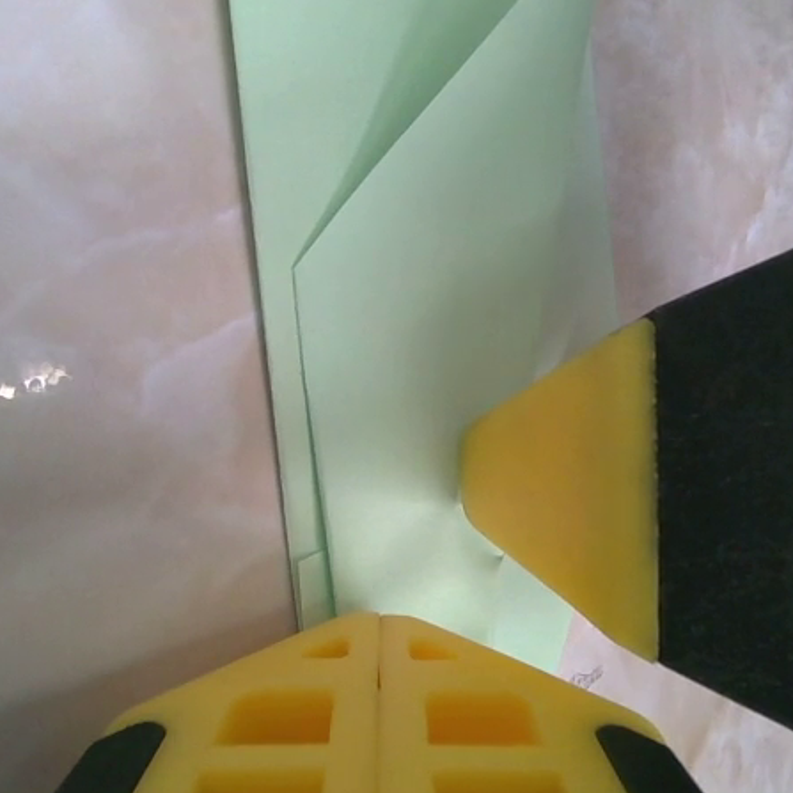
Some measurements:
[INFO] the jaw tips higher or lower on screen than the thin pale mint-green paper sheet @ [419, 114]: lower
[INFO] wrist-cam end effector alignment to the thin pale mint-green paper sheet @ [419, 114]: 0.2 in to the right, 2.5 in up
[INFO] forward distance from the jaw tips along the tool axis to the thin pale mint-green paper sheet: 1.8 in
